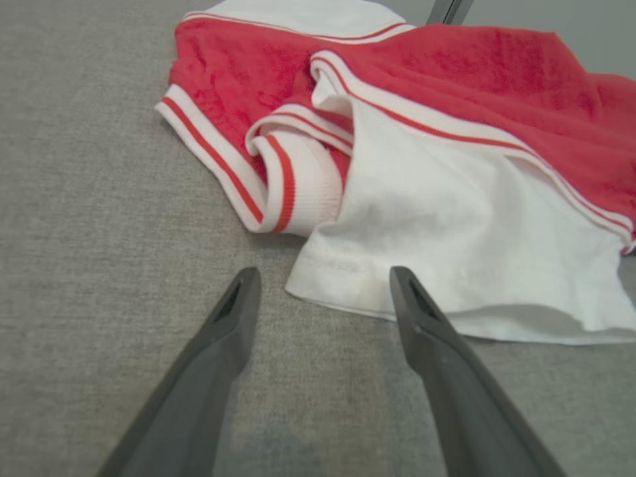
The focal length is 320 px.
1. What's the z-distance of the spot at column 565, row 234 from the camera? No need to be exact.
Roughly 0.12 m.
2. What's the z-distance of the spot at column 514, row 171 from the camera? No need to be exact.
Roughly 0.12 m.
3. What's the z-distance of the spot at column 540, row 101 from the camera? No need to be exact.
Roughly 0.20 m.
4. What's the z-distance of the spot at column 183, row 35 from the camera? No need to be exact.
Roughly 0.18 m.
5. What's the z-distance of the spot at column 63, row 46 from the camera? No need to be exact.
Roughly 0.17 m.
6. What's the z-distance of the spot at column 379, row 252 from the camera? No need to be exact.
Roughly 0.11 m.
